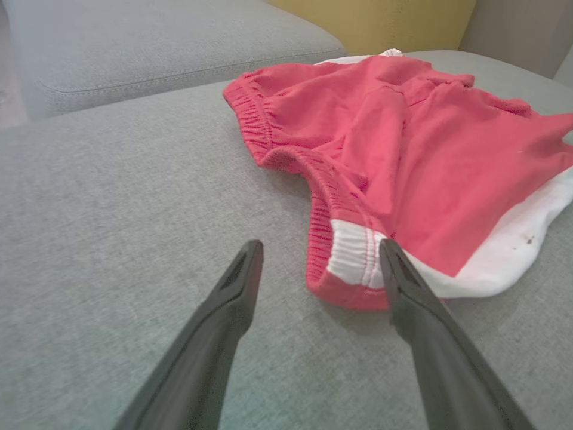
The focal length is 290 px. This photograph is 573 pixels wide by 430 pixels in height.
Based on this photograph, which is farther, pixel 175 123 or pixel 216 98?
pixel 216 98

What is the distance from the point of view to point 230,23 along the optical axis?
545 mm

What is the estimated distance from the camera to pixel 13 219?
16.6 centimetres

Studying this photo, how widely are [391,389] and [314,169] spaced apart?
0.328 ft

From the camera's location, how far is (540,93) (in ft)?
1.132

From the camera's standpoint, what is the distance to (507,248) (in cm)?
14.4

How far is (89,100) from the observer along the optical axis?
407mm

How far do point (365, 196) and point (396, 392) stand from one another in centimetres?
9.1

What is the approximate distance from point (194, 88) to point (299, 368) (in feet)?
0.912

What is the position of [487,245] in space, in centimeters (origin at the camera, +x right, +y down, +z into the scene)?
(11.1, 1.7, 14.9)

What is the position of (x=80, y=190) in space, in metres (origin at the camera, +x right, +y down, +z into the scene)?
(-0.119, -0.014, 0.181)

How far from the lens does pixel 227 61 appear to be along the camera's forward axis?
48.5cm

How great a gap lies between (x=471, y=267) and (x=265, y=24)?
59.8 cm

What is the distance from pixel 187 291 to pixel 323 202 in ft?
0.238

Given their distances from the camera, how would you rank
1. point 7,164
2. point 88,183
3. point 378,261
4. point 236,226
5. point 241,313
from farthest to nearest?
point 7,164 → point 88,183 → point 236,226 → point 378,261 → point 241,313

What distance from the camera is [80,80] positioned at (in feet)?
1.342

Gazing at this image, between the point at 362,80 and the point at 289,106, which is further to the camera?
the point at 362,80

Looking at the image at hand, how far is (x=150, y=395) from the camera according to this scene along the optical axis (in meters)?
0.061

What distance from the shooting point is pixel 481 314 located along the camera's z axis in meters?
0.129

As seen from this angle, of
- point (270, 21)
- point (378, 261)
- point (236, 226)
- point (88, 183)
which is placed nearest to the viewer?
point (378, 261)

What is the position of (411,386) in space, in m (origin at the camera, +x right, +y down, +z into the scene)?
(0.050, 0.069, 0.109)

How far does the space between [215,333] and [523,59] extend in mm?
905

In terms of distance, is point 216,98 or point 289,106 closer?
point 289,106
